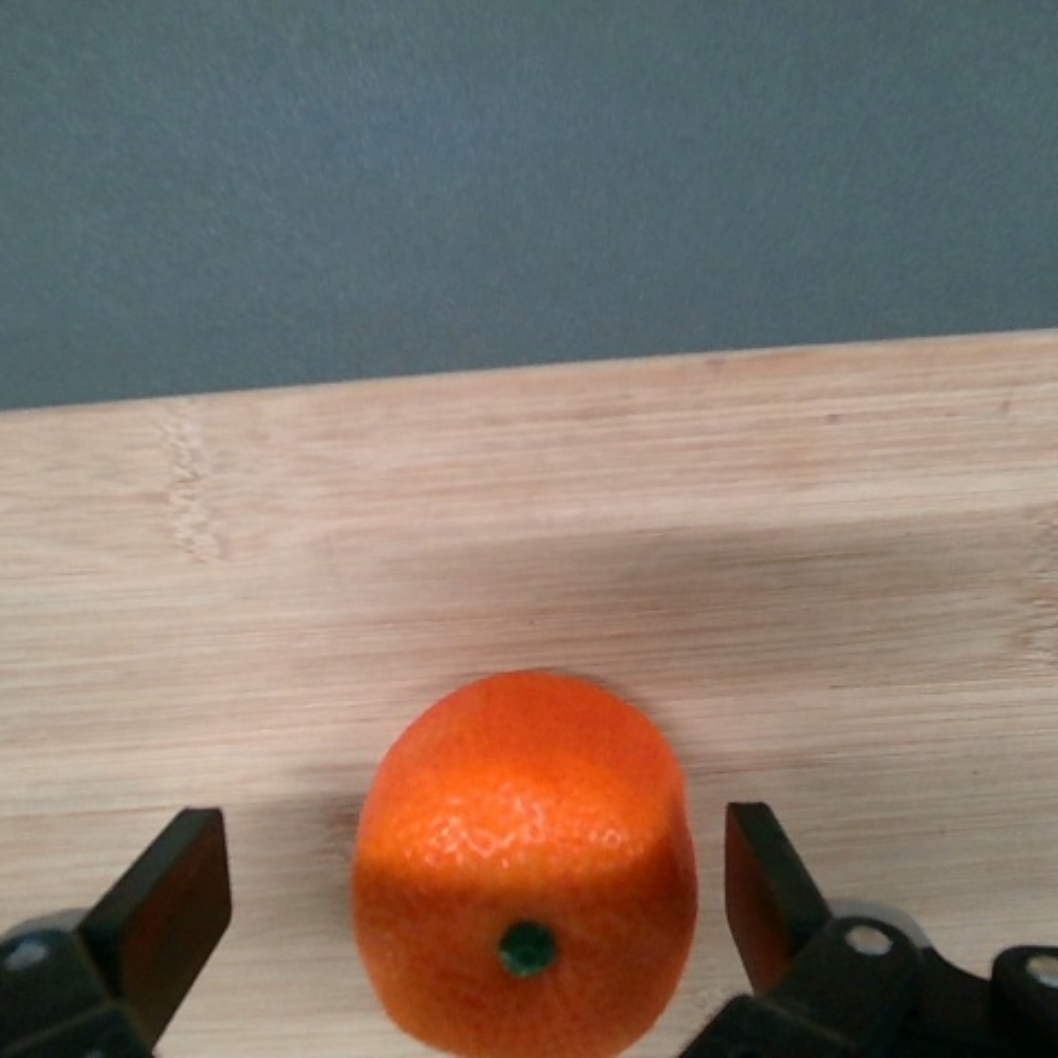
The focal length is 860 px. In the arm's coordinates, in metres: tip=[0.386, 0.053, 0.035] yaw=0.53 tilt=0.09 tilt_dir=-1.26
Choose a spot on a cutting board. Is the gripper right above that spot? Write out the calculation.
Cutting board: pixel (907, 585)
Going straight down, the gripper lands at: (479, 861)
Gap right in the image ≈ 0.089 m
Gap up in the image ≈ 0.047 m
Image right, in the arm's axes = (cos(yaw), sin(yaw)) = (cos(0.53), sin(0.53)) = (0.863, 0.506)
Image up, in the arm's axes = (-sin(yaw), cos(yaw)) = (-0.506, 0.863)
Move = gap right × image right + gap up × image up = 0.089 × (0.863, 0.506) + 0.047 × (-0.506, 0.863) = (0.053, 0.086) m
Goal = tip + move = (0.386, 0.053) + (0.053, 0.086) = (0.439, 0.139) m
Distance to move = √(0.053² + 0.086²) = 0.101 m
Lined up (within 0.02 m)? 0.101 ≥ 0.02, so no
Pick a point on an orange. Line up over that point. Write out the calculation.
Orange: pixel (523, 882)
Going straight down, the gripper lands at: (479, 861)
Gap right in the image ≈ 0.009 m
Gap up in the image ≈ 0.012 m (measured in the arm's xy plane; from this camera angle, the point appears below the landing spot)
Image right, in the arm's axes = (cos(yaw), sin(yaw)) = (cos(0.53), sin(0.53)) = (0.863, 0.506)
Image up, in the arm's axes = (-sin(yaw), cos(yaw)) = (-0.506, 0.863)
Move = gap right × image right + gap up × image up = 0.009 × (0.863, 0.506) + 0.012 × (-0.506, 0.863) = (0.002, 0.015) m
Goal = tip + move = (0.386, 0.053) + (0.002, 0.015) = (0.388, 0.068) m
Distance to move = √(0.002² + 0.015²) = 0.015 m
Lined up to begin with (within 0.02 m)? 0.015 < 0.02, so yes
